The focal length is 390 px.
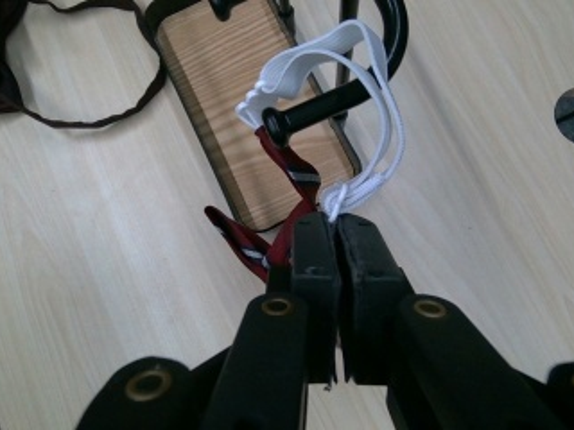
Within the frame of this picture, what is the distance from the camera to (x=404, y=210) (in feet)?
1.001

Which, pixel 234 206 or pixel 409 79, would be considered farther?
pixel 409 79

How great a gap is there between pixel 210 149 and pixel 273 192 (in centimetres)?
6.0

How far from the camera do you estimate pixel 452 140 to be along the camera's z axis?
31.0cm

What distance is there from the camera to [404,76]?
12.51 inches

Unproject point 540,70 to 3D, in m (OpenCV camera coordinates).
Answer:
(0.208, -0.119, 0.315)

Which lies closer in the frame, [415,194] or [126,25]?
[415,194]

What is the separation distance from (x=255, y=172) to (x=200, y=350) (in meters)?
0.141

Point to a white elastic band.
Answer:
(287,74)

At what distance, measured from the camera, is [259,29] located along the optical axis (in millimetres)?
313

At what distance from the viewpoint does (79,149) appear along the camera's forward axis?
317mm

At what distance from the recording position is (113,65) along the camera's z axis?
0.325 metres

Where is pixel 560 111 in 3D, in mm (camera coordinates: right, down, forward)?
(227, -86, 318)

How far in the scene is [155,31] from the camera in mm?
314

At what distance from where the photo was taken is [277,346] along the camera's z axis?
0.198 feet

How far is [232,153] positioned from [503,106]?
0.221 m

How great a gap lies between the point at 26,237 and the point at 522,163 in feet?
1.310
